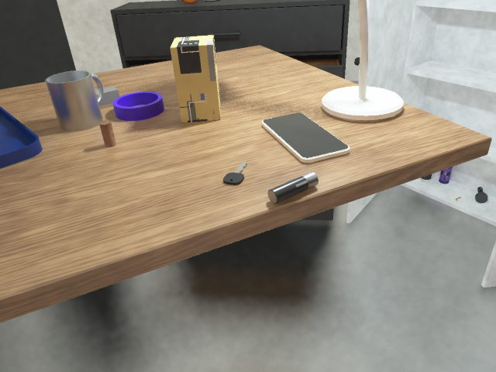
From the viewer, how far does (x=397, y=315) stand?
130.0 centimetres

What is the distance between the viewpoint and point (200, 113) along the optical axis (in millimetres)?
706

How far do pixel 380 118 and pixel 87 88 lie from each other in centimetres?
49.2

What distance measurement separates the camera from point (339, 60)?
158.0cm

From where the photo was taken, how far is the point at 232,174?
540 mm

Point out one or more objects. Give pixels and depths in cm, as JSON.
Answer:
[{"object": "battery", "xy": [293, 187], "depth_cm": 48.3}, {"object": "key", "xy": [235, 176], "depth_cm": 53.6}]

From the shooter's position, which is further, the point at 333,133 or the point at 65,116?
the point at 65,116

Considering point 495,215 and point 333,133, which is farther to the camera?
point 495,215

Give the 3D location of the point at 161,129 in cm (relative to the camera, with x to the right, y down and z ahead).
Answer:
(-14.7, -9.5, 69.3)

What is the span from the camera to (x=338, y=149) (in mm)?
573

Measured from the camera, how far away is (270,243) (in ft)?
5.379

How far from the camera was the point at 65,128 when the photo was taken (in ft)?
2.326

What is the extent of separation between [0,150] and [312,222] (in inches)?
51.09

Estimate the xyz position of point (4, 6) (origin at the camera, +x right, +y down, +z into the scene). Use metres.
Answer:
(-0.804, -0.592, 1.345)

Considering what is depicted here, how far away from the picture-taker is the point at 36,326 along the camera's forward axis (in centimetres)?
134.8

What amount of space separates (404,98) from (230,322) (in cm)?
120.4

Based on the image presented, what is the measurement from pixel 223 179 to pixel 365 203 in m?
1.392
